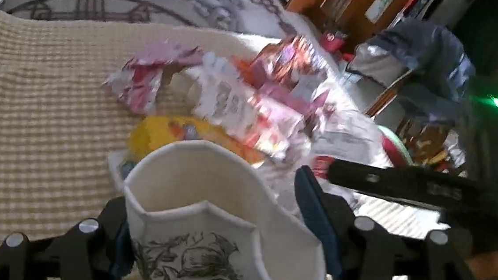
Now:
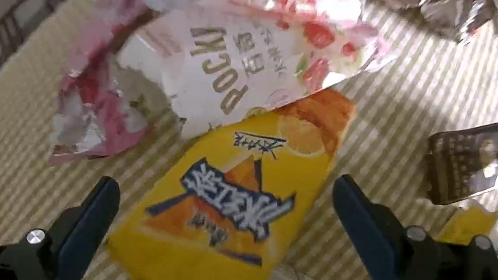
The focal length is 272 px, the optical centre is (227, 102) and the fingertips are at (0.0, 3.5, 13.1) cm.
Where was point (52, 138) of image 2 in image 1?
[104, 80]
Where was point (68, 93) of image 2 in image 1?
[129, 68]
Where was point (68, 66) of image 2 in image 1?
[139, 56]
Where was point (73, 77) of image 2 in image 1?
[138, 63]
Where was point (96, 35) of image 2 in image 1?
[162, 55]
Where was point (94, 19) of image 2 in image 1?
[163, 47]
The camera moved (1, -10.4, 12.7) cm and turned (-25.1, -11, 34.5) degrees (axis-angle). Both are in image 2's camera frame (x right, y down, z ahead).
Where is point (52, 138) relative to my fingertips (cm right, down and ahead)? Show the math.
Same point in image 1: (104, 80)
Lens distortion: significant, but it mostly cancels in the depth
With the camera's turn undone = (104, 80) rotated by (25.1, 11, -34.5) degrees = (127, 25)
Shift in y = 25 - 138 = -113 px
Pixels from centre = 25 - 102 = -77 px
Depth = (focal length * move down - pixels from centre * move ahead) / shift = (272 * (-10.4) - (-77) * 12.7) / (-113) = (-2828.8 - (-977.9)) / (-113) = -1850.9 / (-113) = 16.4 cm
Right of the camera: about -12.5 cm
Down from the camera: about 2.6 cm
From the fingertips = (right, down, depth) - fingertips = (-12.5, 2.6, 16.4) - (0.0, 3.5, 13.1) = (-12.5, -0.9, 3.3) cm
Between the fingers? no
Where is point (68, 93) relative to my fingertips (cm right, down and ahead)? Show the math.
Same point in image 1: (129, 68)
Lens distortion: significant, but it mostly cancels in the depth
With the camera's turn undone = (129, 68) rotated by (25.1, 11, -34.5) degrees = (137, -1)
Shift in y = -1 - 93 = -94 px
Pixels from centre = -1 - 102 = -103 px
Depth = (focal length * move down - pixels from centre * move ahead) / shift = (272 * (-10.4) - (-103) * 12.7) / (-94) = (-2828.8 - (-1308.1)) / (-94) = -1520.7 / (-94) = 16.2 cm
Right of the camera: about -10.8 cm
Down from the camera: about -0.6 cm
From the fingertips = (right, down, depth) - fingertips = (-10.8, -0.6, 16.2) - (0.0, 3.5, 13.1) = (-10.8, -4.1, 3.1) cm
Between the fingers? no
